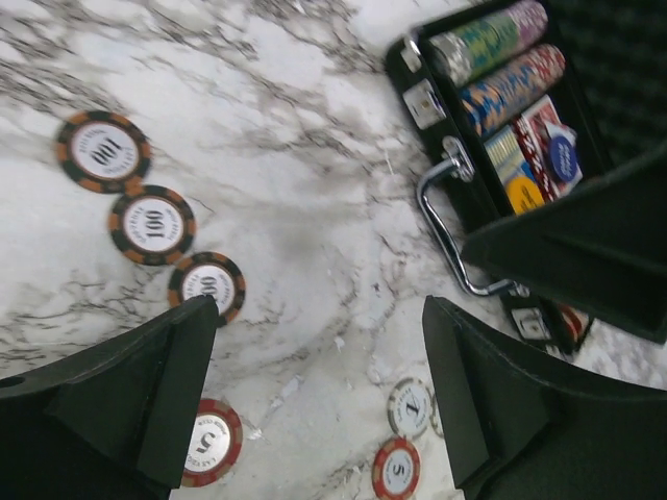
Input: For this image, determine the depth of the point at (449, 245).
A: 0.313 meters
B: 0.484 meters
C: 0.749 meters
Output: A
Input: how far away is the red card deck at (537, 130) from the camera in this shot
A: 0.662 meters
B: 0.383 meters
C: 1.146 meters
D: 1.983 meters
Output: B
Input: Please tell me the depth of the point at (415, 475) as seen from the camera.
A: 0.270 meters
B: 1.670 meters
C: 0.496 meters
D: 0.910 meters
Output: A
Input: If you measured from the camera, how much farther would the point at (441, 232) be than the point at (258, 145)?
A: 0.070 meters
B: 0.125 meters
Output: A
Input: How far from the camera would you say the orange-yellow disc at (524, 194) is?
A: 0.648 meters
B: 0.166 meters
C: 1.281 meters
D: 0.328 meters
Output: D
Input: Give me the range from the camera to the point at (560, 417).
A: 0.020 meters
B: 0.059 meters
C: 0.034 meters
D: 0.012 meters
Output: B
